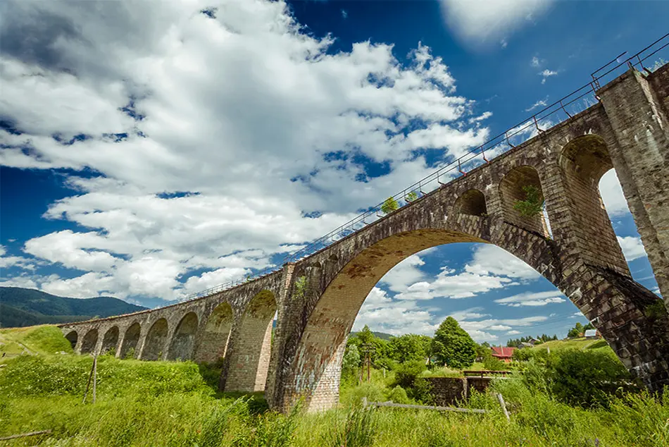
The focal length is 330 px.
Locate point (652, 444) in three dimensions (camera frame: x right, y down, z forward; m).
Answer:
(5.58, 3.87, 5.78)

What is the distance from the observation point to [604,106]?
8.93 m

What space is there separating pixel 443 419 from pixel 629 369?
193 inches

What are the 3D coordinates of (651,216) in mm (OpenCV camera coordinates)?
(7364, -172, 7660)

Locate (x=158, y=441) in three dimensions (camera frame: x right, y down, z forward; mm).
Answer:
(-4102, 5088, 7688)

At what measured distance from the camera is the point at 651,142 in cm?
791

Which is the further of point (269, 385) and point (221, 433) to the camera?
point (269, 385)

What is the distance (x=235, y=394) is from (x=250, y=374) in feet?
6.23

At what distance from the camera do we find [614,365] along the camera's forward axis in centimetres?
1141

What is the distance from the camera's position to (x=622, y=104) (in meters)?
8.50

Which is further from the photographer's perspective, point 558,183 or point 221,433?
point 558,183

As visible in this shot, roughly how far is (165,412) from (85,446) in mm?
3219

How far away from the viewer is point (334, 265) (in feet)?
62.2

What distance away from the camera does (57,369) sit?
65.7 ft

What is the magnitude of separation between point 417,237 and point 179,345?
84.5ft

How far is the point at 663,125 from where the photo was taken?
26.1 feet

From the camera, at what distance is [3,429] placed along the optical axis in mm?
11141

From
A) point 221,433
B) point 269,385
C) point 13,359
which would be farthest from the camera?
point 13,359

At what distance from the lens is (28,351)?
33.6m

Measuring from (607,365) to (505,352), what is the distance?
210ft

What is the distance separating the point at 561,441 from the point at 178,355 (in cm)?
3127

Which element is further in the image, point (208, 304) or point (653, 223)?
point (208, 304)

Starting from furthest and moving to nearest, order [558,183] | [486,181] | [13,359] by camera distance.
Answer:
[13,359]
[486,181]
[558,183]
